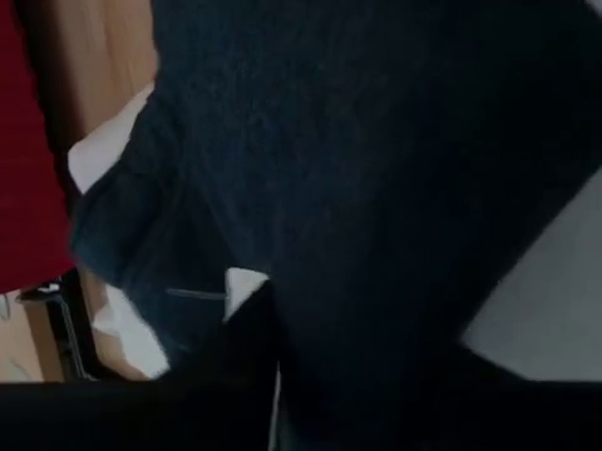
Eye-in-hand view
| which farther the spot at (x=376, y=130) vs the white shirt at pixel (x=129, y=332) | The white shirt at pixel (x=129, y=332) |
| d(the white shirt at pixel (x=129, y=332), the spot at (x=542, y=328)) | 240 mm |
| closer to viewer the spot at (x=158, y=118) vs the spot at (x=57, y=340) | The spot at (x=158, y=118) |
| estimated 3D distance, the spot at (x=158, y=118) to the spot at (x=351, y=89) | 87 mm |
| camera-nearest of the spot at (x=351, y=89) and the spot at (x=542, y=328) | The spot at (x=351, y=89) |
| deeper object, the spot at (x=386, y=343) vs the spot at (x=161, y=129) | The spot at (x=161, y=129) |
